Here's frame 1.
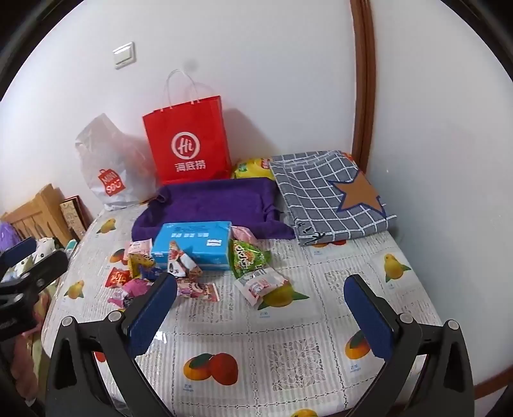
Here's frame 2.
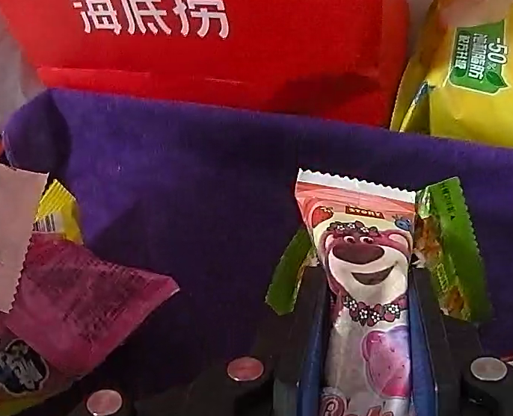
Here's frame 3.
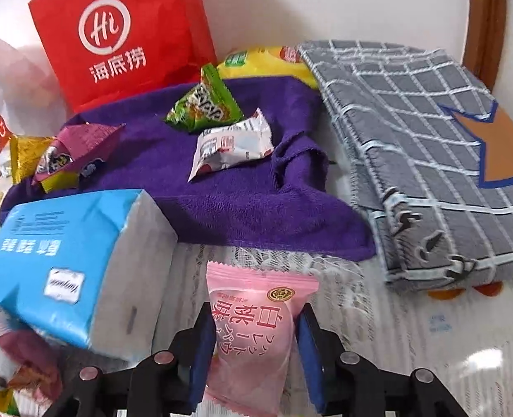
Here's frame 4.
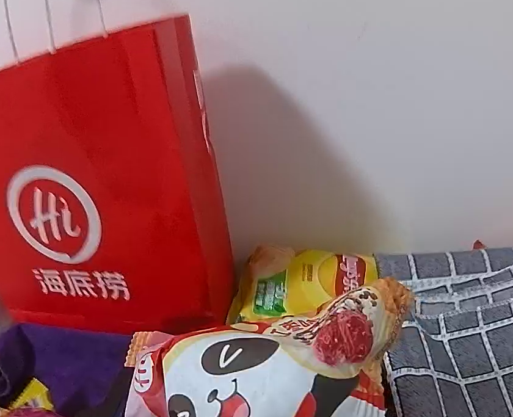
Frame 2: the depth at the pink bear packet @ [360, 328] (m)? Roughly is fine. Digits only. 0.10
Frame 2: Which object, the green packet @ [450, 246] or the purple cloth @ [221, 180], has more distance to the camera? purple cloth
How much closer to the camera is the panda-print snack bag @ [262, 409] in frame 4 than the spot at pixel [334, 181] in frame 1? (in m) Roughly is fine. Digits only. 0.48
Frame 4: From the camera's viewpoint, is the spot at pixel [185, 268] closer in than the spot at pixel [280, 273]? Yep
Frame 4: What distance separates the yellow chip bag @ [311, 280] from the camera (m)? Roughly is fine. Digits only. 0.33
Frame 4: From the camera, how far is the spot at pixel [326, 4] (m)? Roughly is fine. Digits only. 0.29
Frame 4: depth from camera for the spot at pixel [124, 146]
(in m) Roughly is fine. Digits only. 0.21
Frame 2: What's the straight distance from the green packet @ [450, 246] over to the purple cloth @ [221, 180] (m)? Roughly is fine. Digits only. 0.13
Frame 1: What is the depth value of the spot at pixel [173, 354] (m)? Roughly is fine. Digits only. 0.23
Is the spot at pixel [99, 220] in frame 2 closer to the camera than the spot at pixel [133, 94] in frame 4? Nope
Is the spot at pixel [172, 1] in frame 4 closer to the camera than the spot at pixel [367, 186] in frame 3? Nope
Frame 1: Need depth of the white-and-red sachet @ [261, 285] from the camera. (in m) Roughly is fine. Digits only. 0.31
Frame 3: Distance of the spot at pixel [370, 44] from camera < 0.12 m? Nope
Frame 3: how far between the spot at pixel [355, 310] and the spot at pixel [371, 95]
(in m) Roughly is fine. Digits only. 0.21
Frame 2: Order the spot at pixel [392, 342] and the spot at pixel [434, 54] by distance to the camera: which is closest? spot at pixel [392, 342]
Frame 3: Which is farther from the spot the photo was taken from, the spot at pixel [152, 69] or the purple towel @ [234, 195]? spot at pixel [152, 69]
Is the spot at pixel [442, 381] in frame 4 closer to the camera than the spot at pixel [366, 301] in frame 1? Nope
